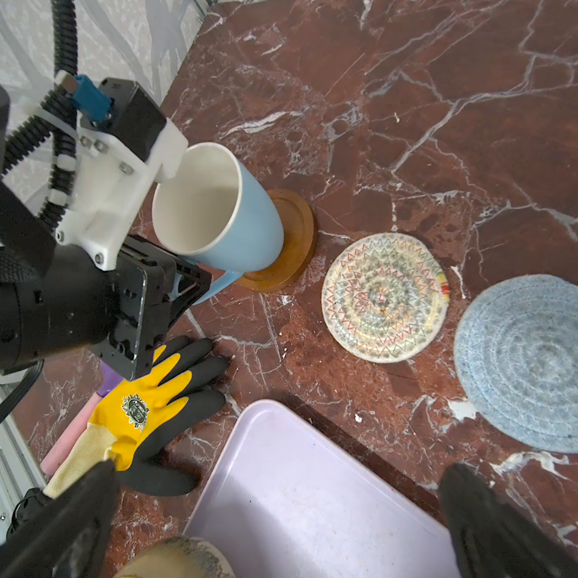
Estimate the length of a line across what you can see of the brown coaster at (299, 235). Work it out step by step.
Real span ≈ 10.2 cm
Edges: (266, 292), (300, 195)
Apparent span = sqrt((300 - 266)^2 + (292 - 195)^2) = 103 px
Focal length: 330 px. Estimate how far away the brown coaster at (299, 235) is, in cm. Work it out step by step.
Depth = focal length * real span / apparent span = 330 * 10.2 / 103 = 32.7 cm
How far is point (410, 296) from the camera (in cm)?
26.9
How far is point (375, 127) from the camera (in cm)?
33.4
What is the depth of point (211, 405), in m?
0.315
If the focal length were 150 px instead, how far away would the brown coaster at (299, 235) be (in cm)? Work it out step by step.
Depth = focal length * real span / apparent span = 150 * 10.2 / 103 = 14.9 cm
